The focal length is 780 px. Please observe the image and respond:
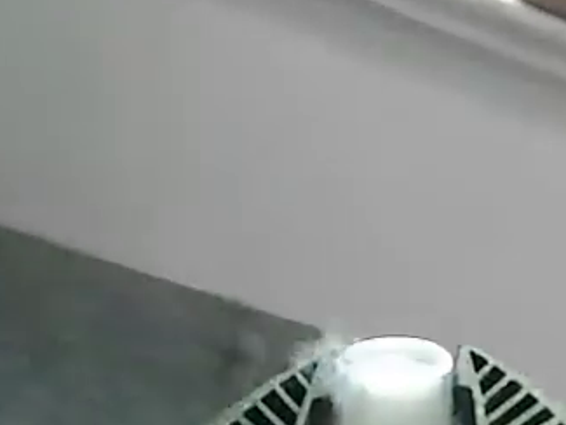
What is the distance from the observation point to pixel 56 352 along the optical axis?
47.5cm

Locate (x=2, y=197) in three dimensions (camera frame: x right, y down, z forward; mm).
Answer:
(-177, -9, 531)

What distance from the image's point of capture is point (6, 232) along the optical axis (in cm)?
54.7

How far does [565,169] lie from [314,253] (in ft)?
0.560

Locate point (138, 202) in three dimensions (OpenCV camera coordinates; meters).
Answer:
(-0.092, -0.006, 0.522)

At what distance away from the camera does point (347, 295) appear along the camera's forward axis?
53.6 cm

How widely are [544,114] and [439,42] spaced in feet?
0.253

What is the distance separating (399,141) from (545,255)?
0.127 m

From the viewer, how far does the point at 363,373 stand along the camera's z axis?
12.9cm

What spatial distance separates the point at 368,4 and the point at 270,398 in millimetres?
357

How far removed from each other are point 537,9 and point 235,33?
0.598ft

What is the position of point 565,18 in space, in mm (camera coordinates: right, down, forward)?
(127, -88, 348)

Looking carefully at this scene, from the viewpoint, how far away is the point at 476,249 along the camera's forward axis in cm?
50.9

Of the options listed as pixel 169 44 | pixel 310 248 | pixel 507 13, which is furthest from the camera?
pixel 310 248

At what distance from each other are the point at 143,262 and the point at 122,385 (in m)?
0.101

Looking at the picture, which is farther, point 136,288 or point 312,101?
point 136,288

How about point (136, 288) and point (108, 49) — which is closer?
point (108, 49)

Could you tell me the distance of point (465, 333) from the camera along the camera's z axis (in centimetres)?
53.9

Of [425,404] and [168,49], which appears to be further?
[168,49]

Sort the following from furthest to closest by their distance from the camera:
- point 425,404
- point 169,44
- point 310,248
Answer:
point 310,248, point 169,44, point 425,404

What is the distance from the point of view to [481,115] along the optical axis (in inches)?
18.40

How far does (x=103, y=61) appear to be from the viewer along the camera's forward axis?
0.483 meters

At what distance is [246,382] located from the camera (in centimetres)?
49.4
